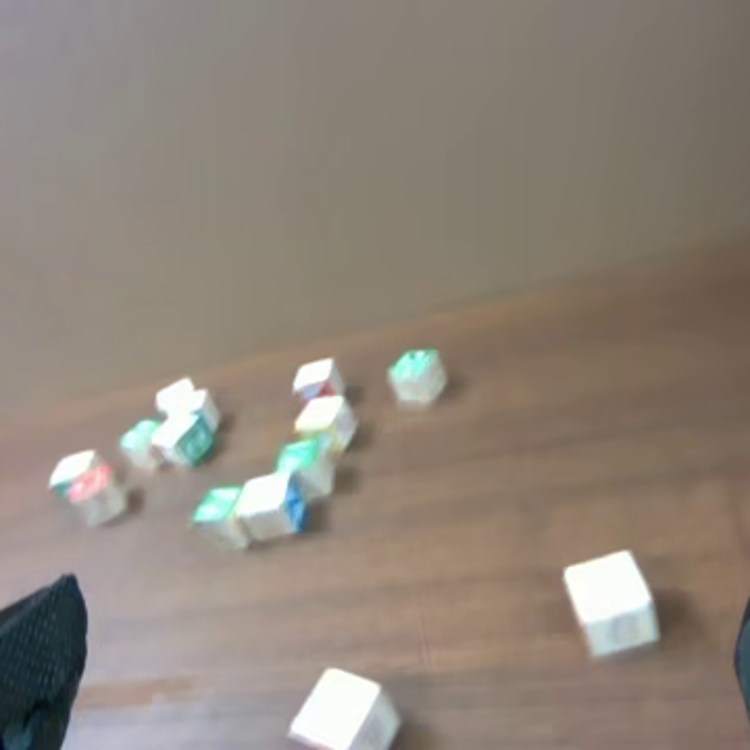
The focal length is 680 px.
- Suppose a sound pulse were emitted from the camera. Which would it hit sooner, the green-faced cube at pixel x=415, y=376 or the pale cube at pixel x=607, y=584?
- the pale cube
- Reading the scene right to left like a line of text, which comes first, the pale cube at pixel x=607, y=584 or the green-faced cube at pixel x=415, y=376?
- the pale cube
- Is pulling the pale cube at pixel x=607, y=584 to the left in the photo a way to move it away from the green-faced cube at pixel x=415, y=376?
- no
